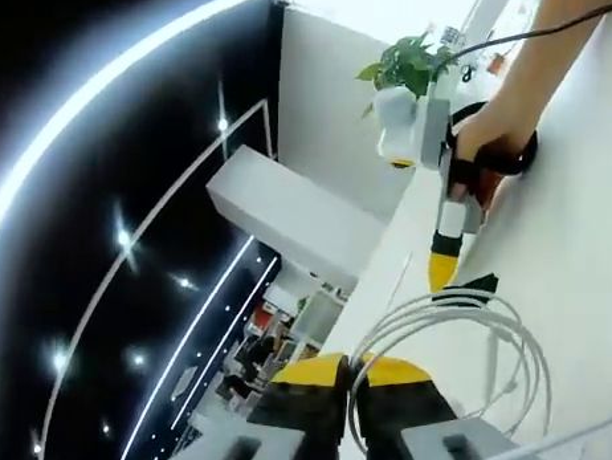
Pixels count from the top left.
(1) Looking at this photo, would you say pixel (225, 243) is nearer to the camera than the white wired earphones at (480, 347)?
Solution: no
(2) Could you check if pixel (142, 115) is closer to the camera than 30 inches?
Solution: no
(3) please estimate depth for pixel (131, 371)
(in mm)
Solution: Somewhere near 3369 millimeters.
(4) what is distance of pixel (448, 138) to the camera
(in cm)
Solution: I'd say 21.3 centimeters.
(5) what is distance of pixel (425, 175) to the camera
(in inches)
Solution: I'd estimate 33.4 inches.
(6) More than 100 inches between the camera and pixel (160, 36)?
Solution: no
